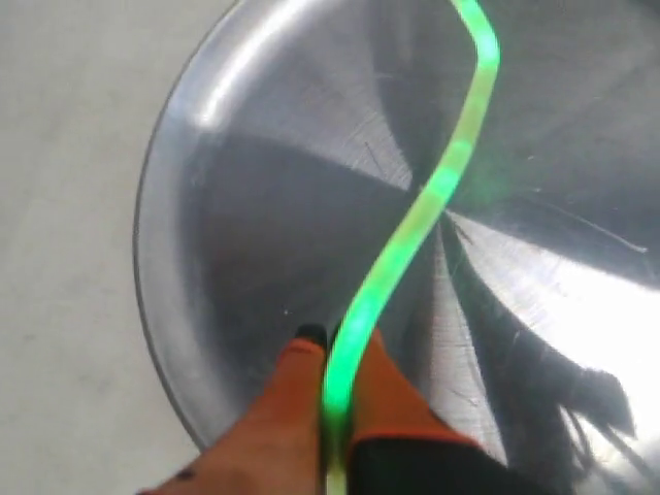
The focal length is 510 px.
est. distance the surface at (336, 100) to the surface at (392, 470) ... 0.19 meters
Euclidean the surface at (658, 356)–the surface at (630, 215) ... 0.05 meters
depth of the surface at (328, 388) ... 0.10 meters
